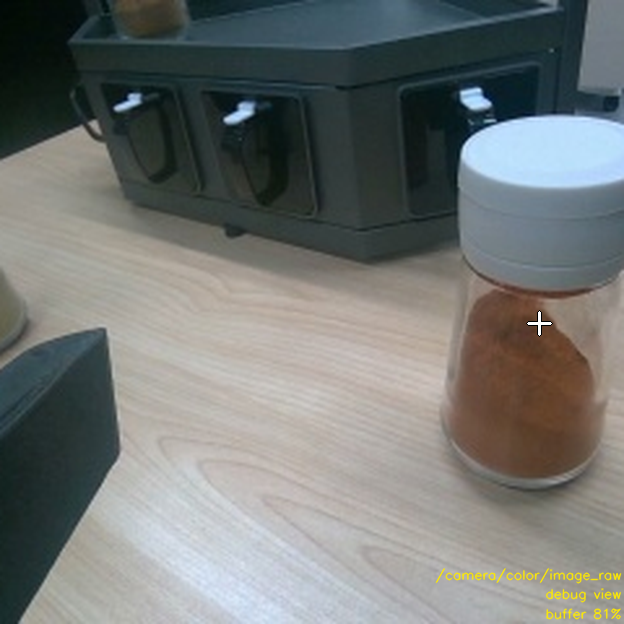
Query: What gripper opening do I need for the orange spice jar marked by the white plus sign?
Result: 2.0 in.
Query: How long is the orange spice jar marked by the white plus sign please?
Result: 5.2 in.
